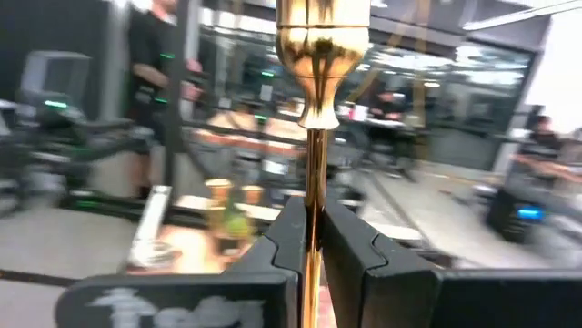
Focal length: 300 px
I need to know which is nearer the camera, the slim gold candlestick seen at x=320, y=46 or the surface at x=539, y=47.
The slim gold candlestick seen at x=320, y=46

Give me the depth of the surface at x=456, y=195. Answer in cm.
About 401.5 centimeters

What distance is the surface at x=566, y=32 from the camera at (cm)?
About 337.8 centimeters

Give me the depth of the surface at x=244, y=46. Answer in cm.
About 316.7 centimeters

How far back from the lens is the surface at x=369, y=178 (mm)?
About 4097 millimeters

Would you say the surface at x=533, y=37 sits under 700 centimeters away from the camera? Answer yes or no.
Yes

